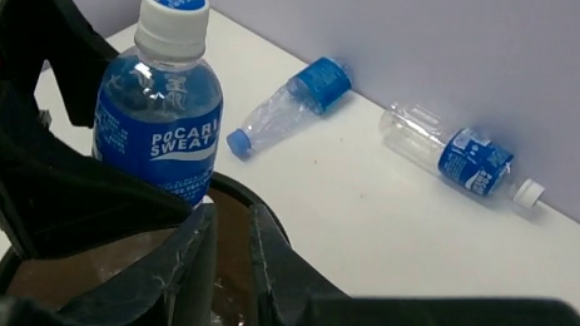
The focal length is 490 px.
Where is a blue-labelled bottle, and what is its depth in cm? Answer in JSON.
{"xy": [159, 98], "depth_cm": 22.4}
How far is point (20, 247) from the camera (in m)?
0.23
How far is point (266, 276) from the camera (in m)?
0.09
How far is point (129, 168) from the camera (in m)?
0.24
